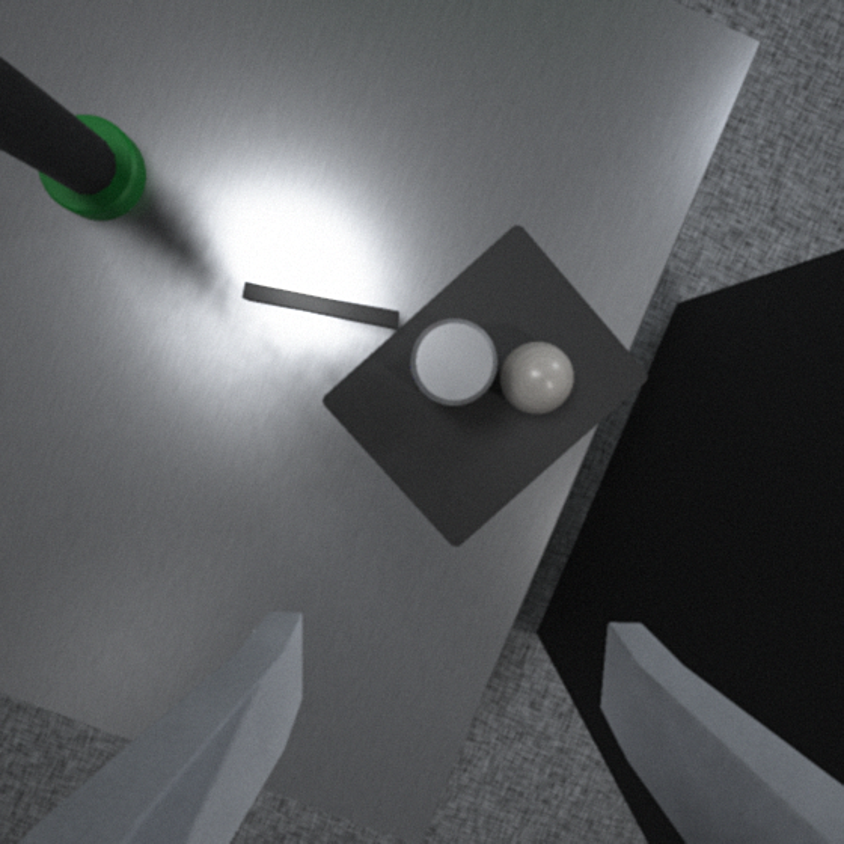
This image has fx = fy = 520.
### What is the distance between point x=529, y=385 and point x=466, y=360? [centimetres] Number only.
8.7

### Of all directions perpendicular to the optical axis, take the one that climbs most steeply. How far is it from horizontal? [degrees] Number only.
4

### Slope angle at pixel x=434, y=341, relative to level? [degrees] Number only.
1

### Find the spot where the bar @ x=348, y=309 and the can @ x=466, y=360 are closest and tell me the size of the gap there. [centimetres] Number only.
2.7

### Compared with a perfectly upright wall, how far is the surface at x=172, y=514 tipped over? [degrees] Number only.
90

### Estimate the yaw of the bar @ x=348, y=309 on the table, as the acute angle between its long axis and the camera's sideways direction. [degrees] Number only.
11

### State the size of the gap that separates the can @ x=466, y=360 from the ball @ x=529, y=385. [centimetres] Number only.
1.9

